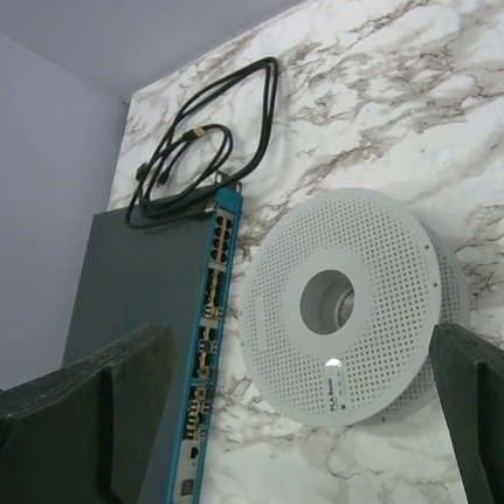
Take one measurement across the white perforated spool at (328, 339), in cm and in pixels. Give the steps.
Real size ~ 19.5 cm
Opposite edges: (302, 421), (376, 192)
Size in pixels = sqrt((376 - 302)**2 + (421 - 192)**2) = 241 px
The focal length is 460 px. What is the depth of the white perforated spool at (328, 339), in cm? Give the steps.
Distance = focal length * real size / size in pixels = 460 * 19.5 / 241 = 37.2 cm
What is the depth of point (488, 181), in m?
0.394
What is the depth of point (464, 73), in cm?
43.4
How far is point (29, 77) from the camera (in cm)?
74.7
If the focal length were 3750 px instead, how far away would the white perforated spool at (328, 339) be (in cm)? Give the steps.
Distance = focal length * real size / size in pixels = 3750 * 19.5 / 241 = 303.4 cm
